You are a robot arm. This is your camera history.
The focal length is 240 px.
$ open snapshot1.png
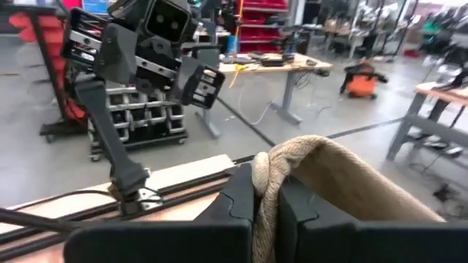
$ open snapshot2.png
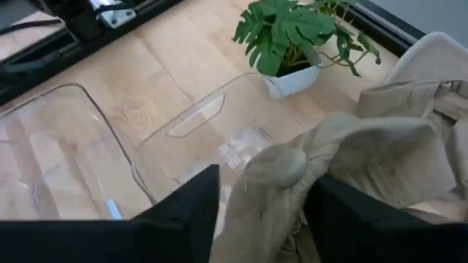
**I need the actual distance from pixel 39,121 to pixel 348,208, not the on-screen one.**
1.5 ft.

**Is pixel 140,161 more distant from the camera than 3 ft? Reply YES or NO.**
NO.

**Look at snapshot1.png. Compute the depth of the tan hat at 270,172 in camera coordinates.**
0.3 ft.

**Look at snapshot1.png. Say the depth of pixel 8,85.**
11.0 ft.

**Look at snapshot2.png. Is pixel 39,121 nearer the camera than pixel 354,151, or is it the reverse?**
Pixel 354,151.

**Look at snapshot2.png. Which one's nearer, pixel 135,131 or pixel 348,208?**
Pixel 348,208.

